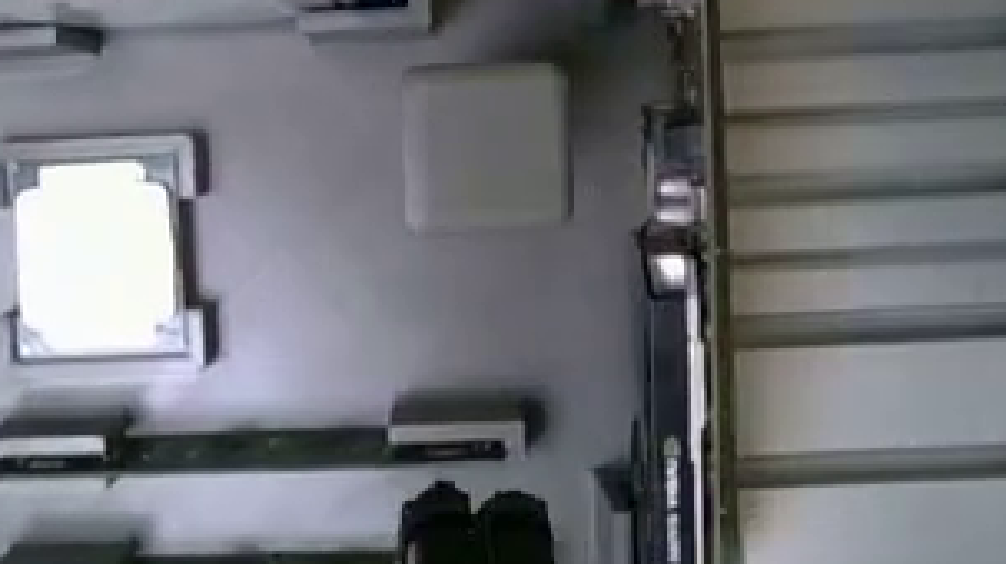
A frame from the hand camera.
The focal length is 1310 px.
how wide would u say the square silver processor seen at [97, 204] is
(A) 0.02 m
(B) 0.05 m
B

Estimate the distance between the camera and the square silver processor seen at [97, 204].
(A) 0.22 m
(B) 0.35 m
B

